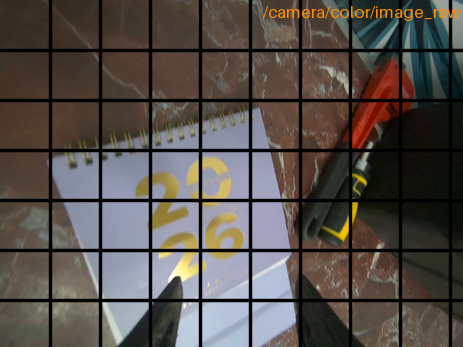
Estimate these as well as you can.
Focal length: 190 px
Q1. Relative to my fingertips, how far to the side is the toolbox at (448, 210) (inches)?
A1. 6.3 in right

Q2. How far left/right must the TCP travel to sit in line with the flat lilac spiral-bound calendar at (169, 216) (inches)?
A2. 2.0 in left

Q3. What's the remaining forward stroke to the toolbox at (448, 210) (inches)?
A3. 2.3 in

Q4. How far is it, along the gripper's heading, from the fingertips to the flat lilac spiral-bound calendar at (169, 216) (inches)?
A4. 2.1 in

